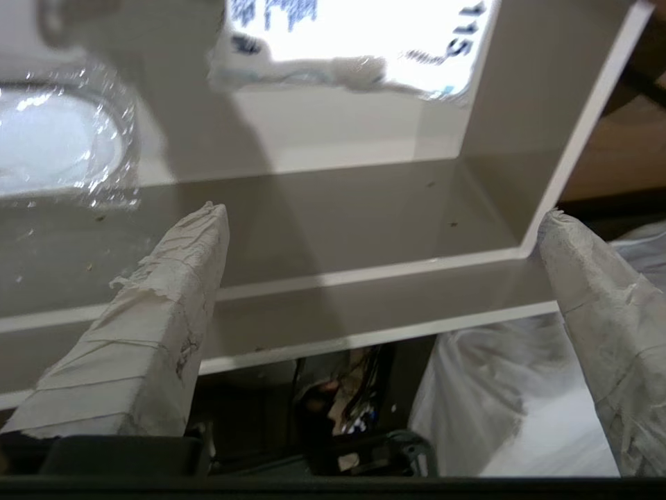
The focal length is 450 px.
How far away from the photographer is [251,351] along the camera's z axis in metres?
0.34

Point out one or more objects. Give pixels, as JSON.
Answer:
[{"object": "pack", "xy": [354, 42]}]

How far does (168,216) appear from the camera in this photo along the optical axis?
42.6 centimetres

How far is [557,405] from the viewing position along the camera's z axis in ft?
2.40

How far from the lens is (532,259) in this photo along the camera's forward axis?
0.42 m

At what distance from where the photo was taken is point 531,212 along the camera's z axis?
0.40 m

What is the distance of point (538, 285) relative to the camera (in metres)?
0.40

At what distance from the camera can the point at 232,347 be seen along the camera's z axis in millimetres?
340
